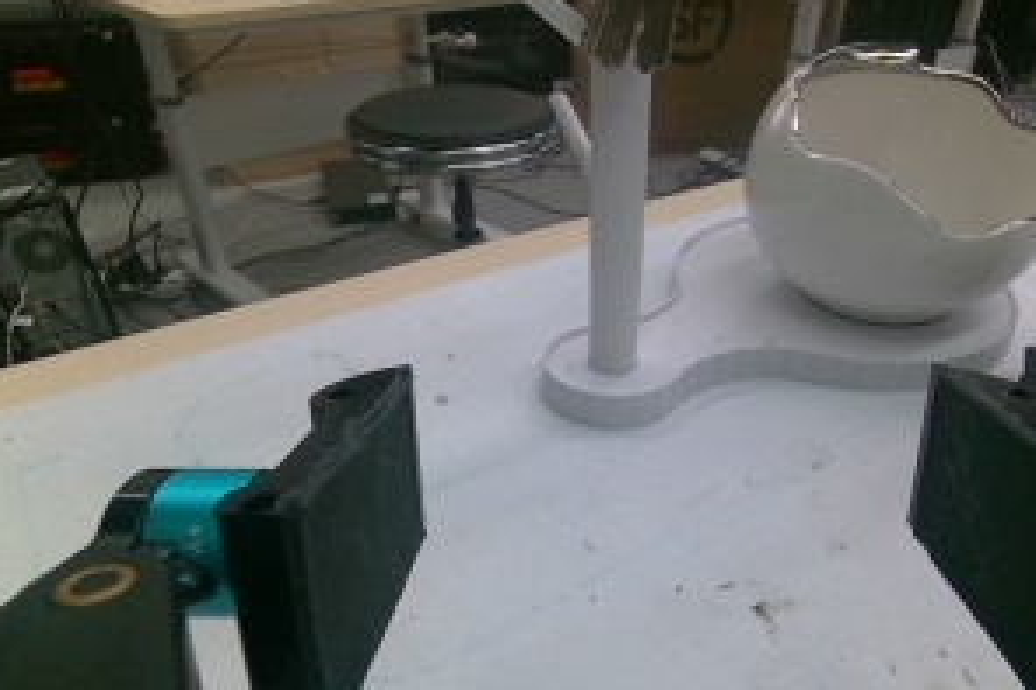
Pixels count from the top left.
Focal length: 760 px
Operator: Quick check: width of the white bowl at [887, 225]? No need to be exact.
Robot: About 12 cm across.
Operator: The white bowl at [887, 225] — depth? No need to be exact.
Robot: 29 cm, roughly.
